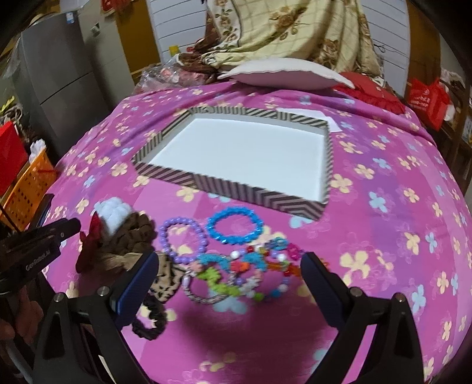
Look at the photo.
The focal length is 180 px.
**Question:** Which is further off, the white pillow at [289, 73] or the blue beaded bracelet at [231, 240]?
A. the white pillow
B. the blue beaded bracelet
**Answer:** A

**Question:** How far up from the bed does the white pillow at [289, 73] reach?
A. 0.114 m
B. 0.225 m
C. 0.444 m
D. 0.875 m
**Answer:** A

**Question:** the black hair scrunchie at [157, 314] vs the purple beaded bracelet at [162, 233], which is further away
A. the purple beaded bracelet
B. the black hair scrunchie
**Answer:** A

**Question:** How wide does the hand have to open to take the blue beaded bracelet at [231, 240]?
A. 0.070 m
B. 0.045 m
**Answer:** A

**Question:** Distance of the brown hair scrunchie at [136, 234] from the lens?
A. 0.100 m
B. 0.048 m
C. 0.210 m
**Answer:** C

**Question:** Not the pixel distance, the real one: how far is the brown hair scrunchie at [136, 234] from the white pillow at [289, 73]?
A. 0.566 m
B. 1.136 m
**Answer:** A

